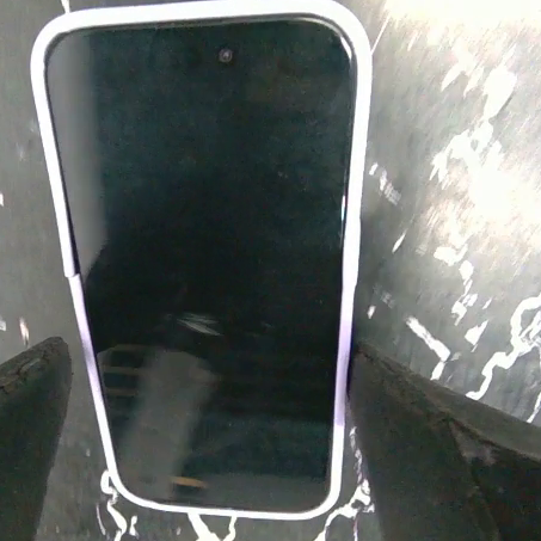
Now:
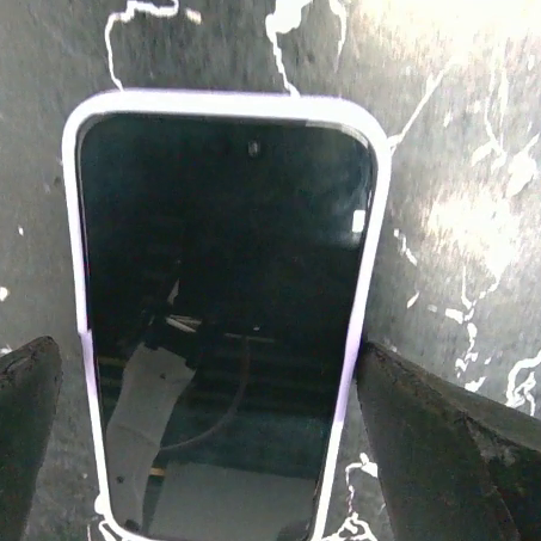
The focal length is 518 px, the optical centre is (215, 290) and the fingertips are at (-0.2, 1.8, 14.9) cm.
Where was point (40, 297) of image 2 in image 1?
[26, 266]
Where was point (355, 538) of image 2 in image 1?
[368, 509]
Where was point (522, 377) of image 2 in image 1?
[527, 320]
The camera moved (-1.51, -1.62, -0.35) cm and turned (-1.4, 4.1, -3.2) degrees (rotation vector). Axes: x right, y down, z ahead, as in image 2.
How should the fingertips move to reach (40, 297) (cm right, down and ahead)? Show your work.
In image 1: (26, 266)
Lens distortion: small
Without the rotation = (26, 266) rotated by (1.4, -4.1, 3.2) degrees = (-15, 241)
Parallax in y = 241 − 297 = -56 px
Pixels from centre = 241 − 290 = -49 px
Depth = (focal length × move down − pixels from centre × move ahead) / parallax = (518 × (-1.62) − (-49) × (-0.35)) / (-56) = (-839.16 − 17.15) / (-56) = -856.31 / (-56) = 15.3 cm
Right of the camera = (x − centre x) × depth / focal length = (40 − 215) × 15.3 / 518 = -5.2 cm
Down from the camera = (y − centre y) × depth / focal length = (297 − 290) × 15.3 / 518 = 0.2 cm
Offset = (right, down, depth) − fingertips = (-5.2, 0.2, 15.3) − (-0.2, 1.8, 14.9) = (-5.0, -1.6, 0.4) cm
Would the fingertips close on that exact spot? maybe
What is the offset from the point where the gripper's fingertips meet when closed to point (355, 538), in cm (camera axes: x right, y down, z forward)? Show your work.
In image 1: (368, 509)
Lens distortion: small
Without the rotation = (368, 509) rotated by (1.4, -4.1, 3.2) degrees = (315, 498)
Parallax in x = 315 − 355 = -40 px
Pixels from centre = 315 − 215 = 100 px
Depth = (focal length × move right − pixels from centre × move ahead) / parallax = (518 × (-1.51) − 100 × (-0.35)) / (-40) = (-782.18 − (-35)) / (-40) = -747.18 / (-40) = 18.7 cm
Right of the camera = (x − centre x) × depth / focal length = (355 − 215) × 18.7 / 518 = 5.1 cm
Down from the camera = (y − centre y) × depth / focal length = (538 − 290) × 18.7 / 518 = 9.0 cm
Offset = (right, down, depth) − fingertips = (5.1, 9.0, 18.7) − (-0.2, 1.8, 14.9) = (5.3, 7.2, 3.8) cm
Would the fingertips close on that exact spot? no
